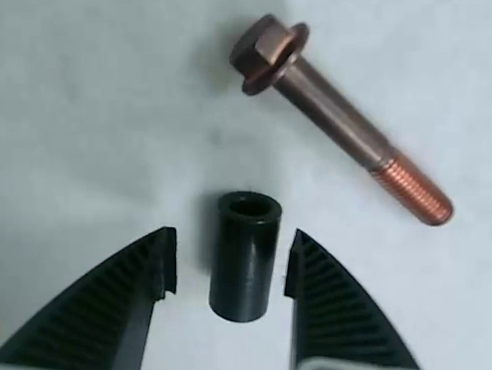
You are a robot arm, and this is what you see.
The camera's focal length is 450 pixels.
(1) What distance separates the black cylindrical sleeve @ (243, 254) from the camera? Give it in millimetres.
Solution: 121 millimetres
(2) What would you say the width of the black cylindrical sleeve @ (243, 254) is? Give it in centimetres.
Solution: 1.7 centimetres
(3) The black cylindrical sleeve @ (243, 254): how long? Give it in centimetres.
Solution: 3.8 centimetres
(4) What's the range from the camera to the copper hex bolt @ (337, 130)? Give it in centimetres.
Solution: 11.1 centimetres
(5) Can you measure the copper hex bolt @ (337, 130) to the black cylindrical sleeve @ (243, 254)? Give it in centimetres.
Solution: 4.1 centimetres
